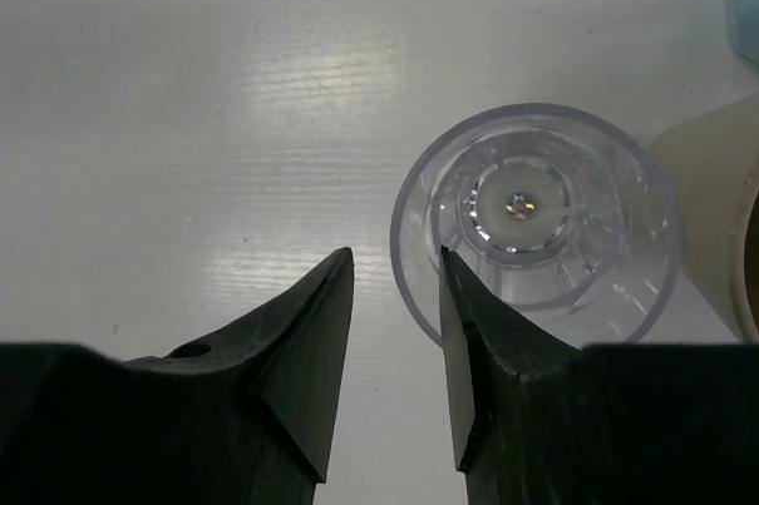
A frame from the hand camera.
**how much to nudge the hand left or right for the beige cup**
8 centimetres right

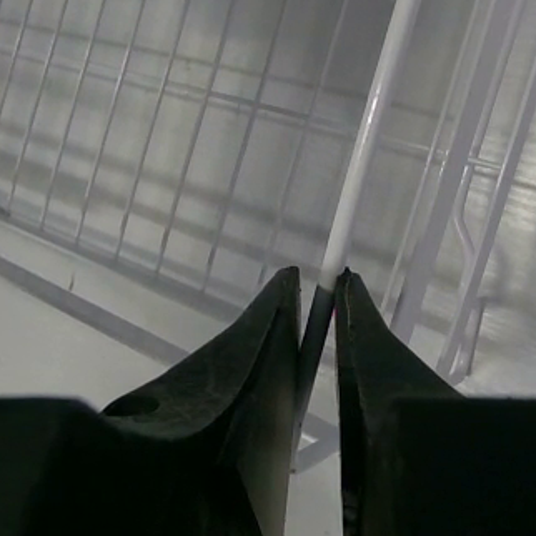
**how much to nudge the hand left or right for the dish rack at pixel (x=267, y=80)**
3 centimetres left

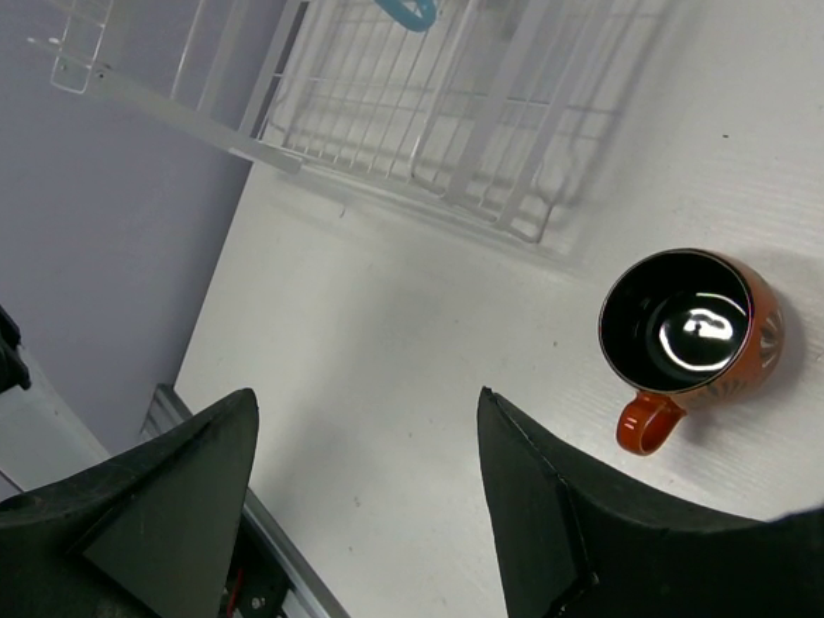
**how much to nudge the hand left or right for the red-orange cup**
17 centimetres right

